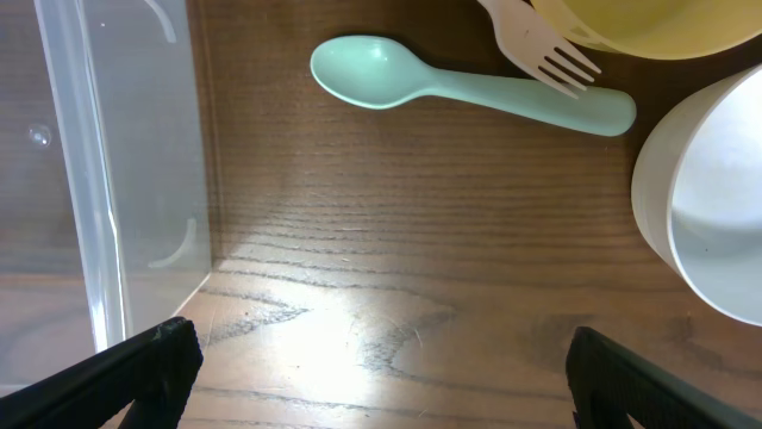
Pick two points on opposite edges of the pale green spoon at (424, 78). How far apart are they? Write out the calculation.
Real size ≈ 15.8 cm
Endpoints: (311, 64), (634, 105)
Size in the image = sqrt((634 - 311)^2 + (105 - 64)^2) = 326 px
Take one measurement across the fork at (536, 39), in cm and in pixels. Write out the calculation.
Real size ≈ 2.3 cm
Endpoints: (515, 63), (549, 26)
Size in the image = sqrt((549 - 515)^2 + (63 - 26)^2) = 50 px
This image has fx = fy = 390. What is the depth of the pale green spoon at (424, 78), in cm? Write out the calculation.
Depth = focal length * real size / size in the image = 390 * 15.8 / 326 = 18.9 cm
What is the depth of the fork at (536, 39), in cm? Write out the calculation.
Depth = focal length * real size / size in the image = 390 * 2.3 / 50 = 17.9 cm
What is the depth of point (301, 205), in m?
0.21
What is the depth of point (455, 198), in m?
0.21
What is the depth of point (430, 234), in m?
0.21
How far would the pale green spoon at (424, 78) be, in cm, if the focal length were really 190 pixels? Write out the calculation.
Depth = focal length * real size / size in the image = 190 * 15.8 / 326 = 9.2 cm
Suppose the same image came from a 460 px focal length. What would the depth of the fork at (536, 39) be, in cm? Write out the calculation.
Depth = focal length * real size / size in the image = 460 * 2.3 / 50 = 21.2 cm
